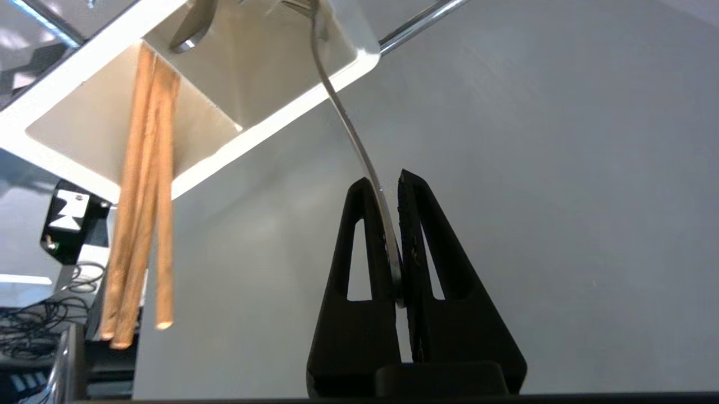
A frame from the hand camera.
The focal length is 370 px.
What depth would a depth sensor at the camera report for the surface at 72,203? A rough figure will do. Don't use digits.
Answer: Sixty-three centimetres
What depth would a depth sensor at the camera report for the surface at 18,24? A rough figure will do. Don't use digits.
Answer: Fifty-eight centimetres
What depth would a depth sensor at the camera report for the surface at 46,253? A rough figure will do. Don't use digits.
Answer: Sixty-three centimetres
